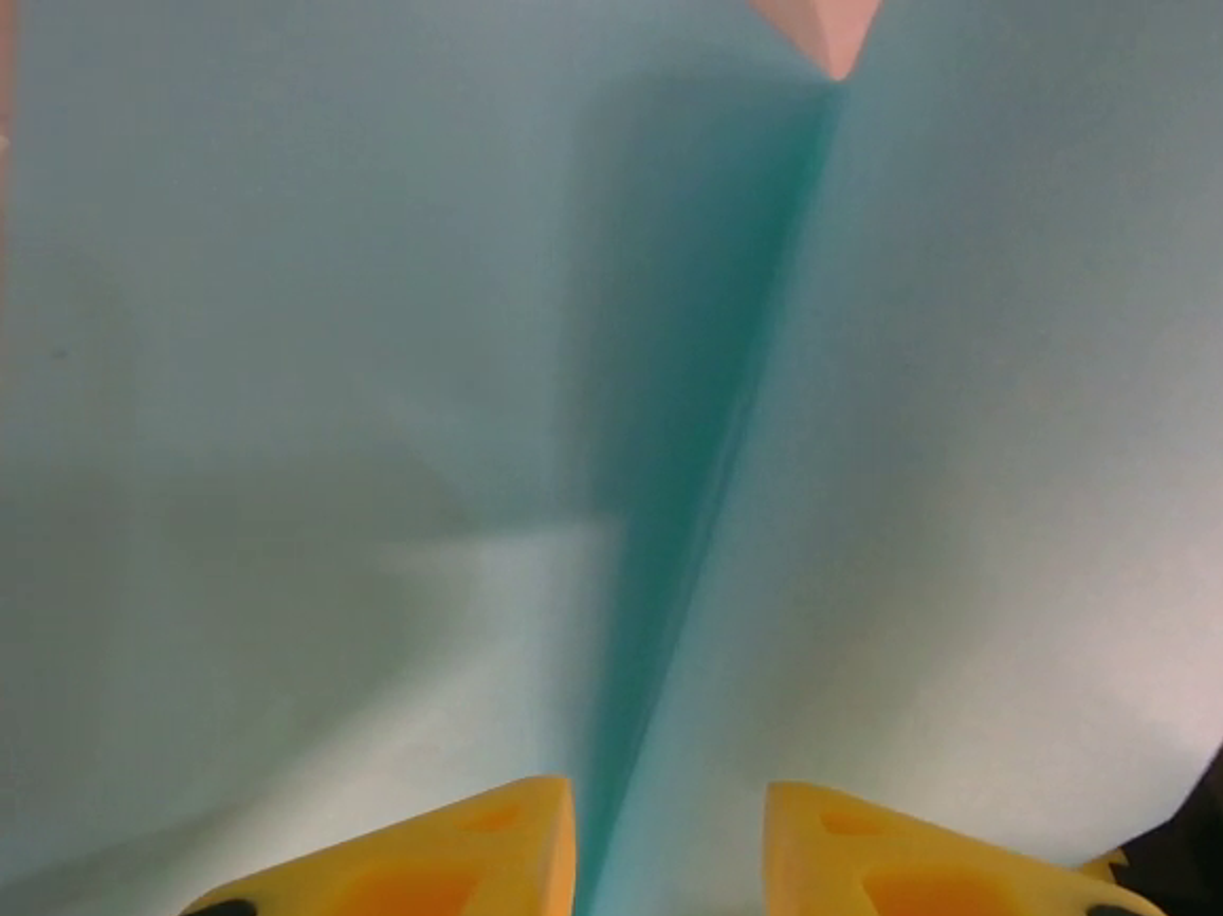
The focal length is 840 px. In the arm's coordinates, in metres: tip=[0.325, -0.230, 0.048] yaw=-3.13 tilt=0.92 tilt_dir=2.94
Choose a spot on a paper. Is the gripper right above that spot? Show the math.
Paper: at (953, 424)
Spot straight below the gripper: (477, 685)
Error right in the picture: about 0.033 m
Error up in the picture: about 0.041 m
Picture right, in the arm's axes = (cos(yaw), sin(yaw)) = (cos(-3.13), sin(-3.13)) = (-1.000, -0.012)
Picture up, in the arm's axes = (-sin(yaw), cos(yaw)) = (0.012, -1.000)
Move = error right * picture right + error up * picture up = 0.033 * (-1.000, -0.012) + 0.041 * (0.012, -1.000) = (-0.033, -0.041) m
Goal = tip + move = (0.325, -0.230) + (-0.033, -0.041) = (0.292, -0.271) m
Length of the move = sqrt((-0.033)^2 + (-0.041)^2) = 0.053 m
Lined up (within 0.02 m)? 0.053 >= 0.02, so no
